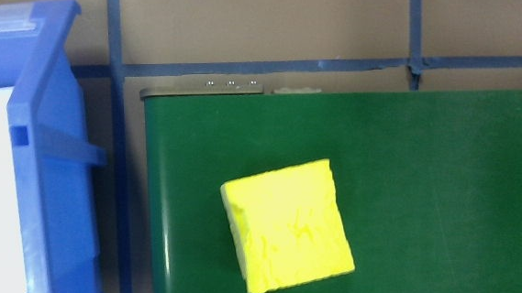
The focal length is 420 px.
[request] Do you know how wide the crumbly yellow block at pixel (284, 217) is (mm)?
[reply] 69 mm
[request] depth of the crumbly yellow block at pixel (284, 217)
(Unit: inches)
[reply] 10.6 in from the camera.
